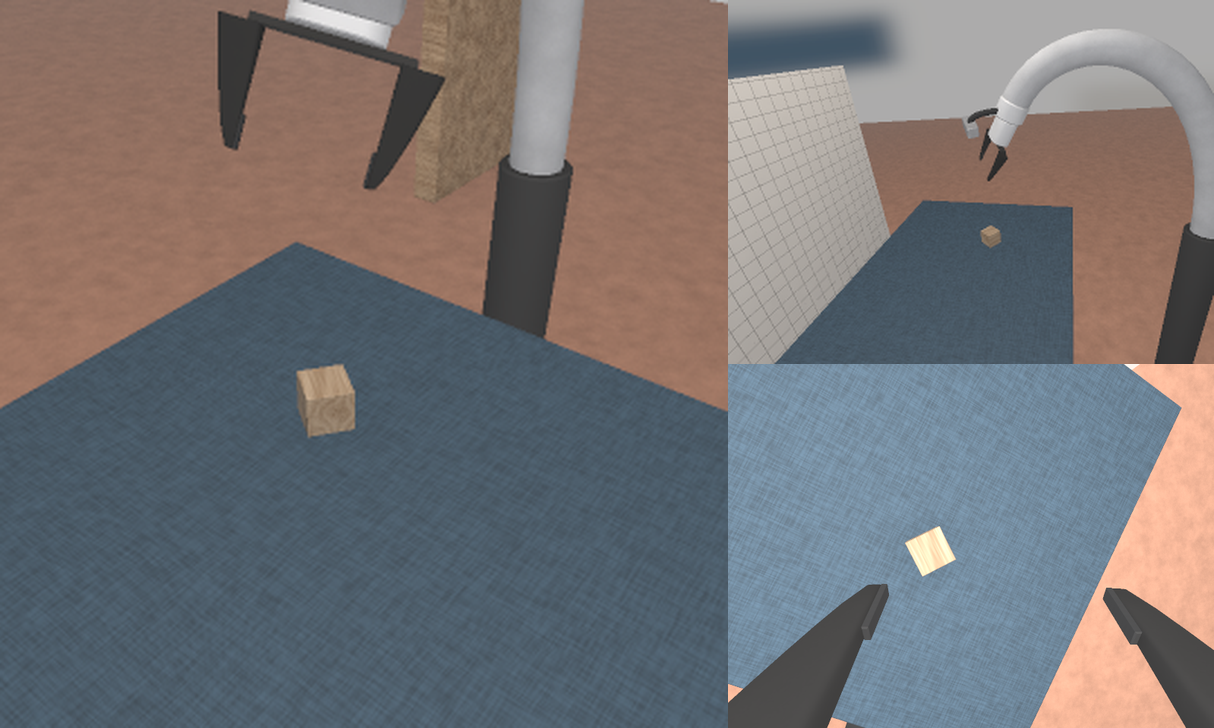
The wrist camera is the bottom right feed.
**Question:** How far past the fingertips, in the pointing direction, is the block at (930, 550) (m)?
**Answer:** about 0.148 metres

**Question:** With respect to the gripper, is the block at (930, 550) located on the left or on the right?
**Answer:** left

